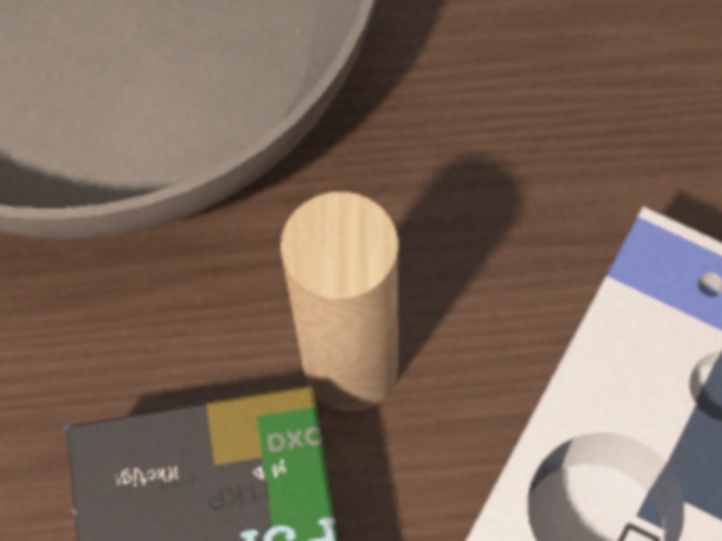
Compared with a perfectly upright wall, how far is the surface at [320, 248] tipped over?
90 degrees
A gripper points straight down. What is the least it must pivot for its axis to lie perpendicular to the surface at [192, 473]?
0 degrees
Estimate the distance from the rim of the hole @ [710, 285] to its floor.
0.006 metres
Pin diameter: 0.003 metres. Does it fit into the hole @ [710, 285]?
yes
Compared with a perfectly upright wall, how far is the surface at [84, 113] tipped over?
90 degrees
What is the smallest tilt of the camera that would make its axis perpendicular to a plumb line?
66 degrees
